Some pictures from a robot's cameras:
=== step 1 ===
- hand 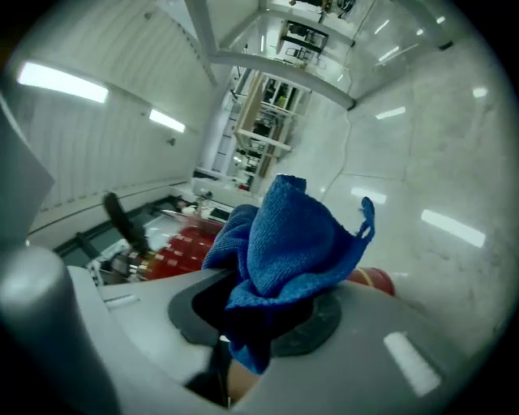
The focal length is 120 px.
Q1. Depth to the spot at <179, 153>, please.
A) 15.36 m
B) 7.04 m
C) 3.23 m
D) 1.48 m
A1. C) 3.23 m

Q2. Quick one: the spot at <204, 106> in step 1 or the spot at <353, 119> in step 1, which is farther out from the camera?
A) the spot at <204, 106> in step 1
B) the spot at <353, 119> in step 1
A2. A) the spot at <204, 106> in step 1

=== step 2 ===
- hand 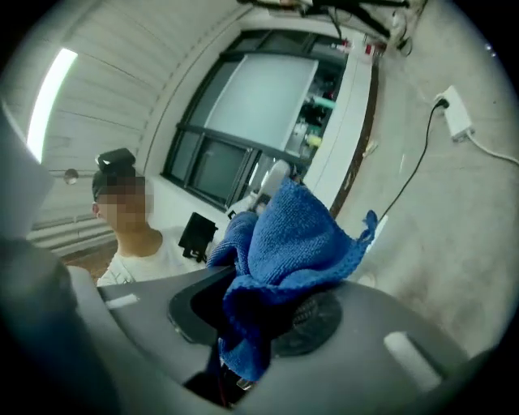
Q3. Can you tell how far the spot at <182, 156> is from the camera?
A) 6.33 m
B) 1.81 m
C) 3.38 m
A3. B) 1.81 m

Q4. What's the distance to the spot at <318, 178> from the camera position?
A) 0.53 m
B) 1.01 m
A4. B) 1.01 m

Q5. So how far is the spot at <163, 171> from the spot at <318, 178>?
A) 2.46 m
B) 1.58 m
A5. A) 2.46 m

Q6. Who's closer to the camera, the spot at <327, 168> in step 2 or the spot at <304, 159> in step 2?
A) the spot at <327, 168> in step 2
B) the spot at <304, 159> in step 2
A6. A) the spot at <327, 168> in step 2

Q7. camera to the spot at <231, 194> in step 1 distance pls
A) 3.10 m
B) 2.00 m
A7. A) 3.10 m

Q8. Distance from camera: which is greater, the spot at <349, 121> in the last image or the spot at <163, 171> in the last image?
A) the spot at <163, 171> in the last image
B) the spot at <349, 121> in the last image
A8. A) the spot at <163, 171> in the last image

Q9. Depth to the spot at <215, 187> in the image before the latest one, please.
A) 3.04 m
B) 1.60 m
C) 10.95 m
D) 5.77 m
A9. A) 3.04 m

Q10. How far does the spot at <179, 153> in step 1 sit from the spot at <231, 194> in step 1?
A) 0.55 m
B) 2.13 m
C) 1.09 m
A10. B) 2.13 m

